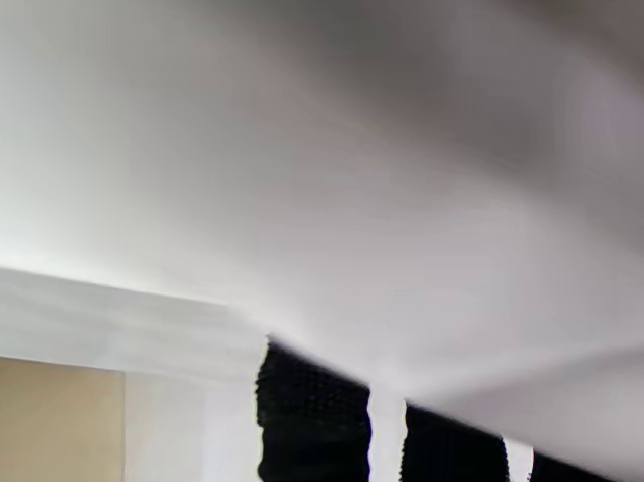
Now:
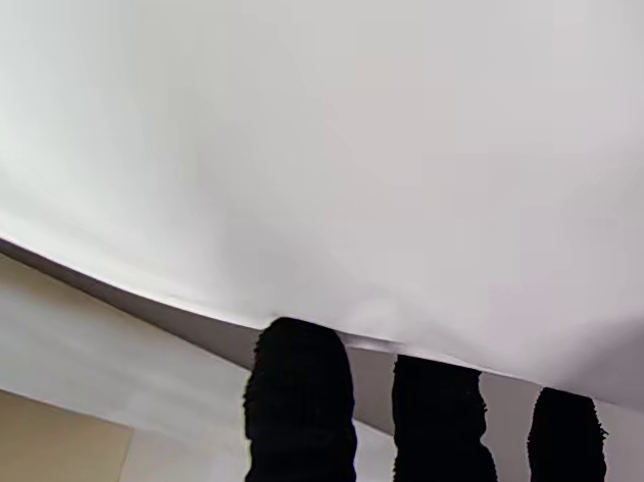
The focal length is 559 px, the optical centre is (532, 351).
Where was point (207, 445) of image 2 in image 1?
[197, 377]
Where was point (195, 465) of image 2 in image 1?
[190, 397]
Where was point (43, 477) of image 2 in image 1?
[53, 430]
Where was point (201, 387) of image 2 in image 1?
[178, 323]
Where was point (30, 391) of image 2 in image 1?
[15, 352]
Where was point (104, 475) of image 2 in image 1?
[109, 419]
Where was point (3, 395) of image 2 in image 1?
out of view
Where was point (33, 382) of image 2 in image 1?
[15, 343]
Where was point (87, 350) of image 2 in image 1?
[58, 302]
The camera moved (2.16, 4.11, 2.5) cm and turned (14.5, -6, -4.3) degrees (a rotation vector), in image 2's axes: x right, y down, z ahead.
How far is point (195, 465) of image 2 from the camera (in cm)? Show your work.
In image 1: (190, 397)
Lens distortion: small
Corrected for the turn = (190, 397) rotated by (-14.5, 6, 4.3) degrees = (245, 514)
Disparity in x = 245 − 195 = 50 px
Pixels from centre = 245 − 532 = -287 px
Depth = (focal length × move right − pixels from centre × move ahead) / disparity = (559 × 2.16 − (-287) × 2.5) / 50 = (1207.44 − (-717.5)) / 50 = 1924.94 / 50 = 38.5 cm
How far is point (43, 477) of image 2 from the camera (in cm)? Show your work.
In image 1: (53, 430)
Lens distortion: too large to triangulate
Depth by eye ≈ 32.1 cm
